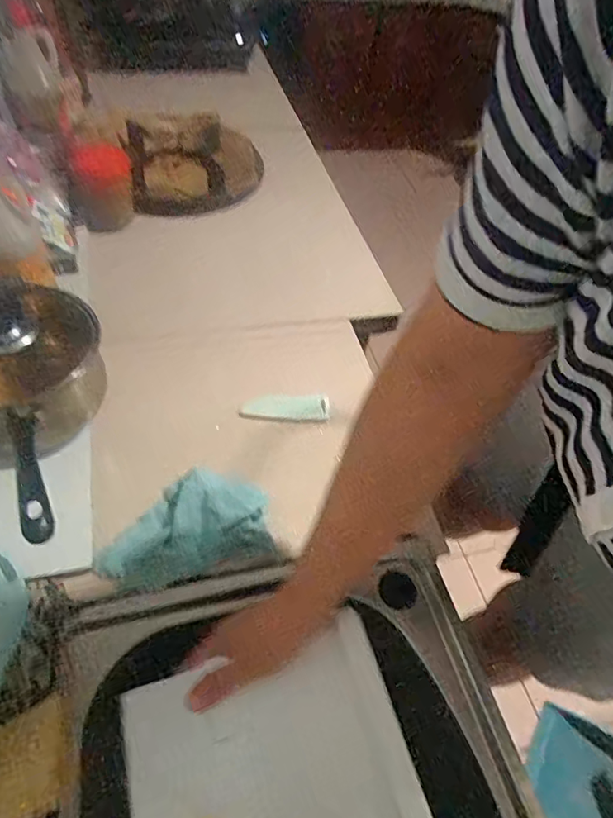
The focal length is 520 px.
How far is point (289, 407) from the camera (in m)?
0.645
